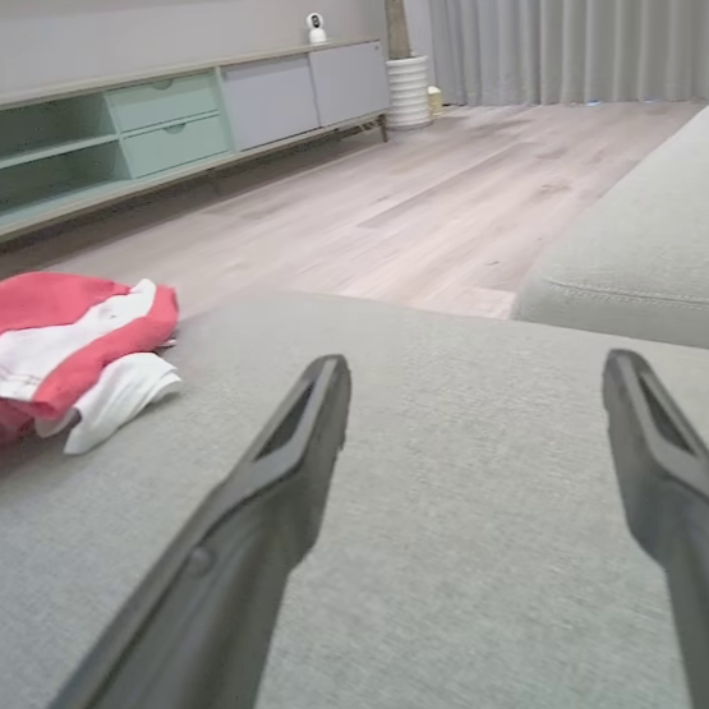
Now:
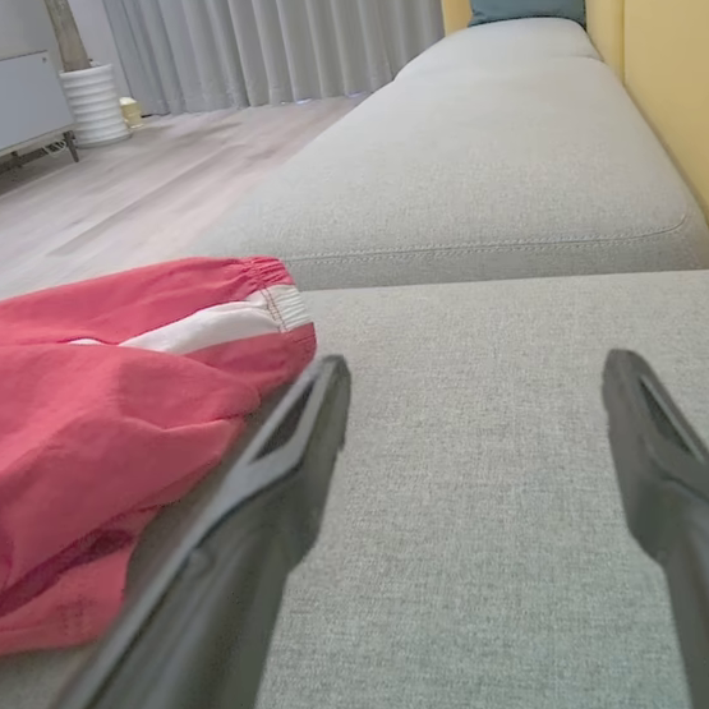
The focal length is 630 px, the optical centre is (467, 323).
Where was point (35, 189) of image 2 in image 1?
[350, 162]
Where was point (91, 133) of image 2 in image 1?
[400, 117]
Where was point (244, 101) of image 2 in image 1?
[536, 99]
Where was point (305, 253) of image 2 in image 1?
[670, 293]
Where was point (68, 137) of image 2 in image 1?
[381, 118]
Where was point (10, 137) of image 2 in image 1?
[339, 114]
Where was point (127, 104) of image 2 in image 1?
[433, 93]
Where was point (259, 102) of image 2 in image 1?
[551, 101]
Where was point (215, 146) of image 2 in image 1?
[506, 140]
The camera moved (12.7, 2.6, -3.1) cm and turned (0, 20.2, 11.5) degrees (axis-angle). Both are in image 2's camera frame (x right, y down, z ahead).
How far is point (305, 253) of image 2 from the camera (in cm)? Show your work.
Match in image 1: (670, 293)
Lens distortion: small
Without the rotation = (670, 293) rotated by (0, -20.2, -11.5) degrees = (433, 278)
Disparity in x = 433 − 305 = 128 px
Pixels from centre = 433 − 467 = -34 px
Depth = (focal length × move right − pixels from centre × move ahead) / disparity = (630 × 12.7 − (-34) × (-3.1)) / 128 = (8001 − 105.4) / 128 = 7895.6 / 128 = 61.7 cm
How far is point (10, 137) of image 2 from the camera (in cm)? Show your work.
Match in image 1: (339, 114)
Lens distortion: too large to triangulate
Estimated depth ≈ 249.4 cm
